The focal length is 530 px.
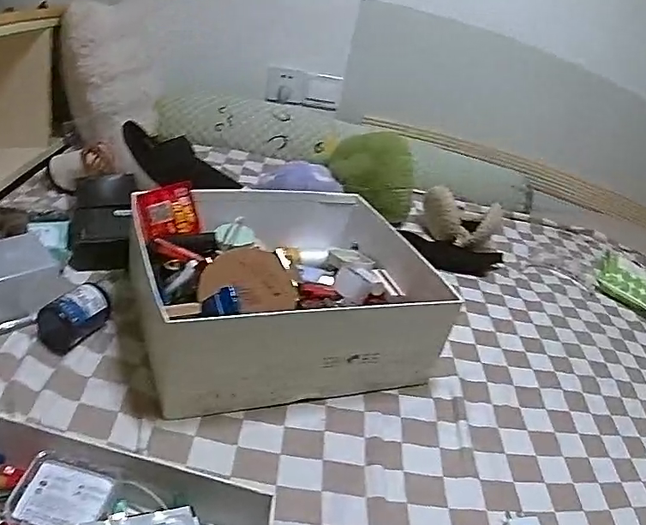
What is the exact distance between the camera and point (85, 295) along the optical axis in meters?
0.506

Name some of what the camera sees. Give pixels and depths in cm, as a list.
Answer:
- shallow white tray (116,459): 34.1 cm

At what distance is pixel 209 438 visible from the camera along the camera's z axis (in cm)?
44.5

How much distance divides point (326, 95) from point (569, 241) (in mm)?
649

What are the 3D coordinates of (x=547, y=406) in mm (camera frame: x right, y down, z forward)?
(275, 160, 581)

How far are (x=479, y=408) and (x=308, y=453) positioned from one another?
0.698ft

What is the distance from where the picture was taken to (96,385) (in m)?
0.460

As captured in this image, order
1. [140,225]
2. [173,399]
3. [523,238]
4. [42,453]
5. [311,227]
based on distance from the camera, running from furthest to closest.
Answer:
[523,238], [311,227], [140,225], [173,399], [42,453]

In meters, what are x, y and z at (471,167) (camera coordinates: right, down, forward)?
(0.346, -0.236, 1.202)

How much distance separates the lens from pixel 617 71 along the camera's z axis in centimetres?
118.4

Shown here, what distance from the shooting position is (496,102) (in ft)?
4.083

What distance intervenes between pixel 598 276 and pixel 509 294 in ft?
0.843

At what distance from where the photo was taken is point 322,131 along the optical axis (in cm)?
117.2

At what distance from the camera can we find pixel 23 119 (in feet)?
2.885

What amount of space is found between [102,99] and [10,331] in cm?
56.3

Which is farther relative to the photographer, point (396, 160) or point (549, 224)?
point (549, 224)

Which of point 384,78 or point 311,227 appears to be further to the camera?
point 384,78

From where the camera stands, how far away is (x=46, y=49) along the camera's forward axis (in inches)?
32.48
